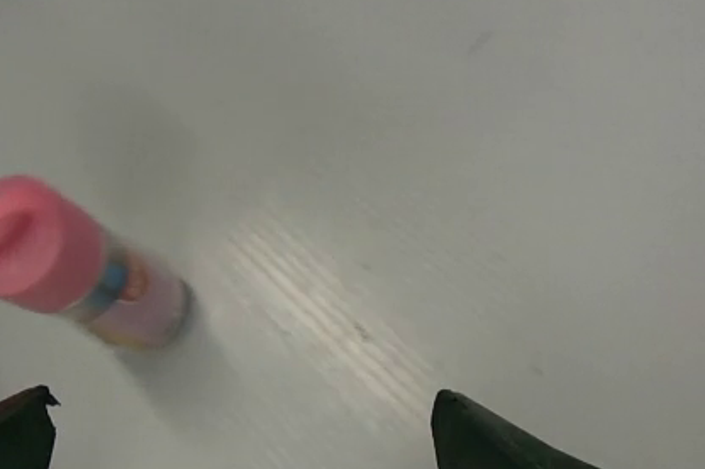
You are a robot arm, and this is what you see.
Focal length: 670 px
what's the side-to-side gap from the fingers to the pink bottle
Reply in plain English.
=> Probably 6.8 centimetres left.
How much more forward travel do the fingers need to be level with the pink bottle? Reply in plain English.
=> 7.0 centimetres from the fingertips.
